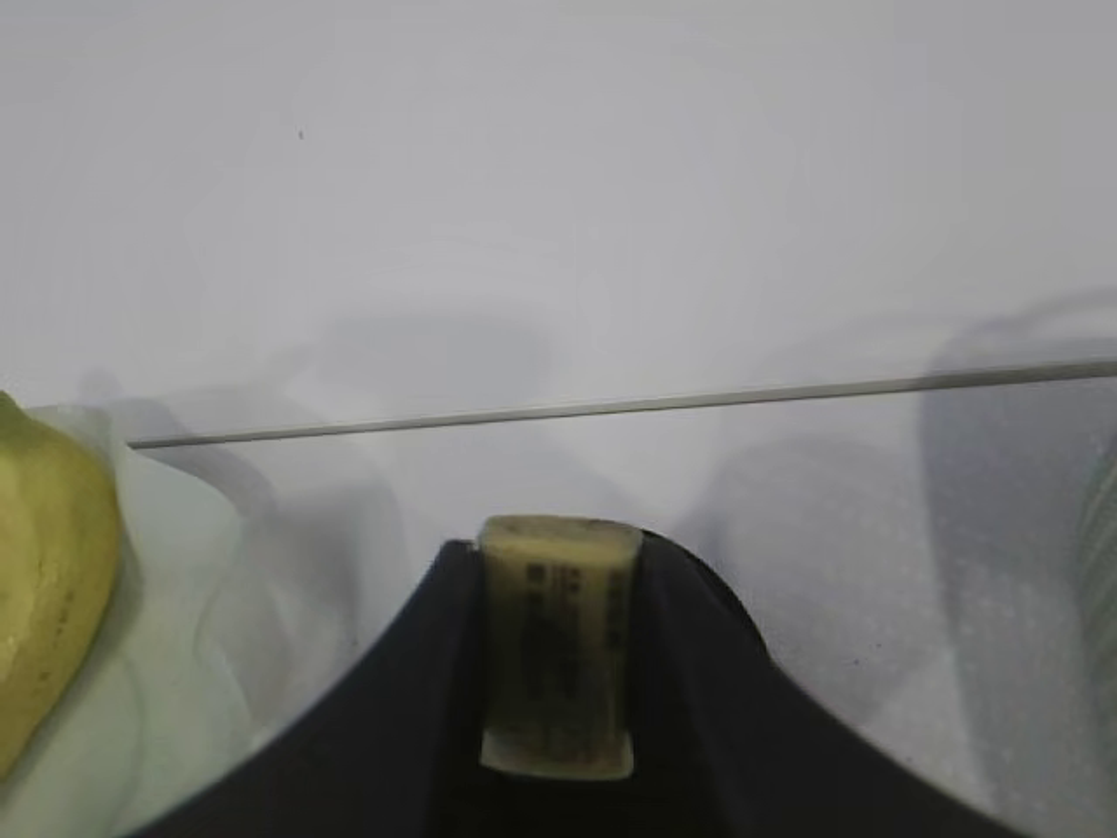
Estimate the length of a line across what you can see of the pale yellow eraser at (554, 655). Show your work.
Physical size: about 3.3 cm
Edge pixels: (550, 779), (560, 518)
Apparent size = sqrt((560 - 550)^2 + (779 - 518)^2) = 261 px
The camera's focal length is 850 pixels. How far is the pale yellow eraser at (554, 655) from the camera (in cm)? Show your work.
Depth = focal length * physical size / apparent size = 850 * 3.3 / 261 = 10.7 cm
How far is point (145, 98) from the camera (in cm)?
47.2
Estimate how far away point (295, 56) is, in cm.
46.5
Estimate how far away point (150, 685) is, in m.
0.301
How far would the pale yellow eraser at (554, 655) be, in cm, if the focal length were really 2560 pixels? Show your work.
Depth = focal length * physical size / apparent size = 2560 * 3.3 / 261 = 32.4 cm
